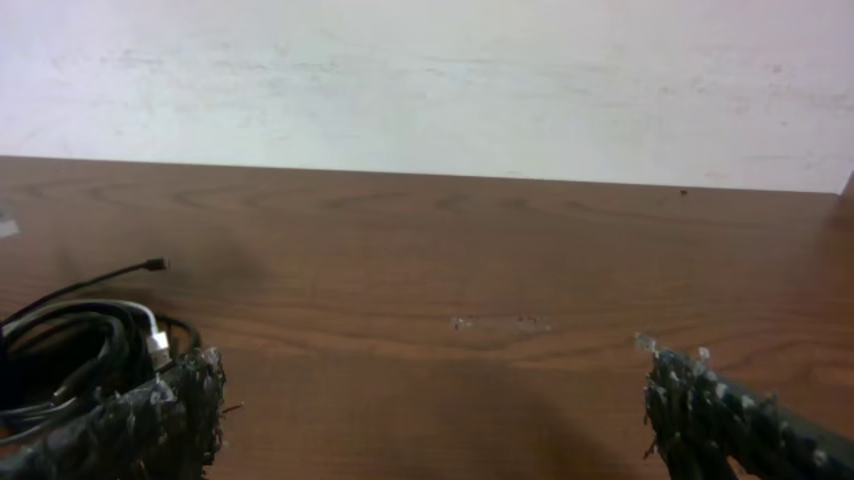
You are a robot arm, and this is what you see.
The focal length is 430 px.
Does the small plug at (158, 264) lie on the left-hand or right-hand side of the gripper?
left
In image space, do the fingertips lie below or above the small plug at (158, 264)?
below
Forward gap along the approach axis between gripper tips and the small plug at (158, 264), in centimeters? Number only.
29.1
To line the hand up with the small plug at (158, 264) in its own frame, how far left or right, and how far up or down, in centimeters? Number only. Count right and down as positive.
[-25.6, 12.3]
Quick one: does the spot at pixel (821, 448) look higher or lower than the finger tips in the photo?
lower
